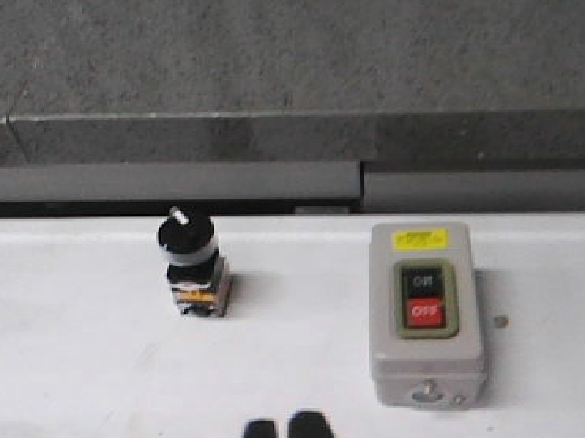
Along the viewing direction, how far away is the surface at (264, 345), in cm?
44.8
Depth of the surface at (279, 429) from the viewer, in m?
0.389
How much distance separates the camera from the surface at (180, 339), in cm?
45.9
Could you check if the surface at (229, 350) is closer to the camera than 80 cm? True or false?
true
